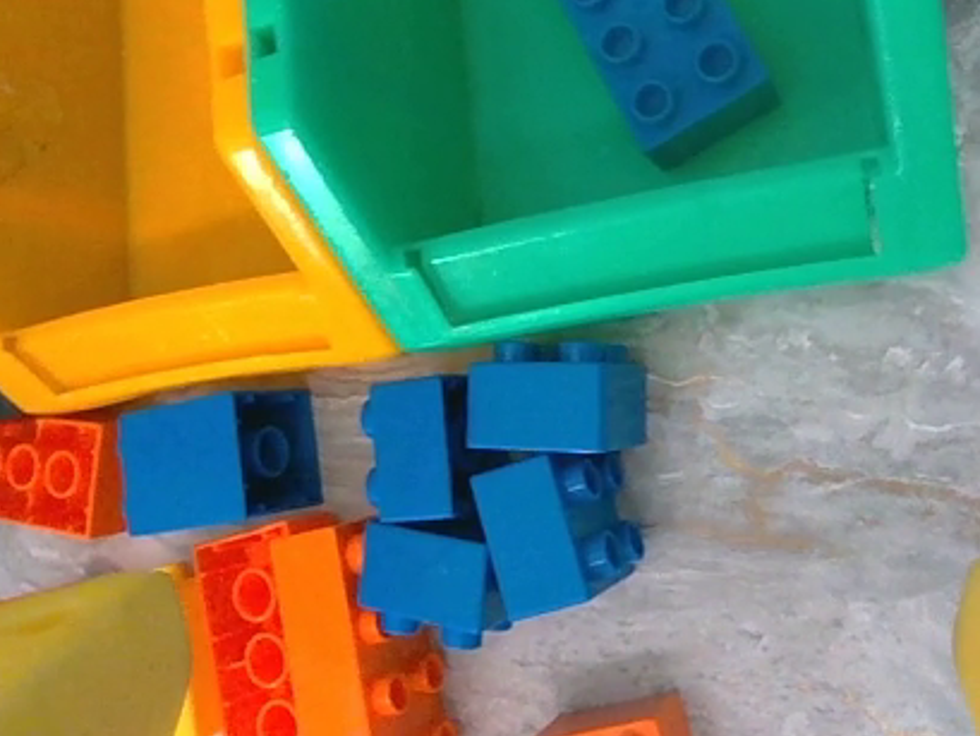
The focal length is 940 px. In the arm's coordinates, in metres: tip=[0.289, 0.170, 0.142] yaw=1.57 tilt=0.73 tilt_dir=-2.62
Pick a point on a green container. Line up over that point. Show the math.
Green container: at (583, 257)
Going straight down, the gripper lands at: (802, 503)
Offset right in the picture ≈ -0.033 m
Offset up in the picture ≈ 0.051 m
Picture right, in the arm's axes = (cos(yaw), sin(yaw)) = (cos(1.57), sin(1.57)) = (0.001, 1.000)
Picture up, in the arm's axes = (-sin(yaw), cos(yaw)) = (-1.000, 0.001)
Move = offset right * picture right + offset up * picture up = -0.033 * (0.001, 1.000) + 0.051 * (-1.000, 0.001) = (-0.051, -0.033) m
New position = tip + move = (0.289, 0.170) + (-0.051, -0.033) = (0.238, 0.137) m
Distance to move = sqrt((-0.051)^2 + (-0.033)^2) = 0.061 m
Lined up before moving (within 0.02 m)? 0.061 >= 0.02, so no
